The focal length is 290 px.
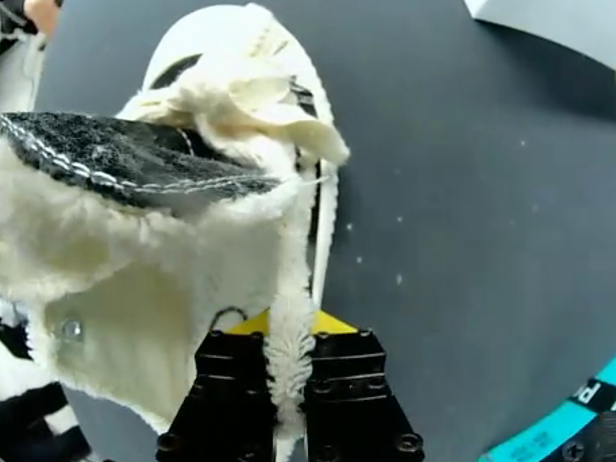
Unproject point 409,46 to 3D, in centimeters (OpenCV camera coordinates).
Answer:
(7.0, -12.0, 15.2)

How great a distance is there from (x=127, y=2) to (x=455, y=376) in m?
0.39

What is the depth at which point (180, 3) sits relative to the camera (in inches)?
5.81

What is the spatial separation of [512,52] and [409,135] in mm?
138

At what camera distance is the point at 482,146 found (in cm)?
15.6

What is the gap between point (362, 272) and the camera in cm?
15.8

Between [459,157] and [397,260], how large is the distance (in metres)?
0.07

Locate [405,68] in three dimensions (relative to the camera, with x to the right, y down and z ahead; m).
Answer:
(0.064, -0.102, 0.153)

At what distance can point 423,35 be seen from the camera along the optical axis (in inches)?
5.99

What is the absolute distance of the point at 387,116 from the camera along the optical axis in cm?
15.5

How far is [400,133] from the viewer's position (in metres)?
0.15

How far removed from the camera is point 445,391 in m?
0.16

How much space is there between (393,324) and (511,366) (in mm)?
121

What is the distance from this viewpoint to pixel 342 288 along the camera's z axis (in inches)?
6.24
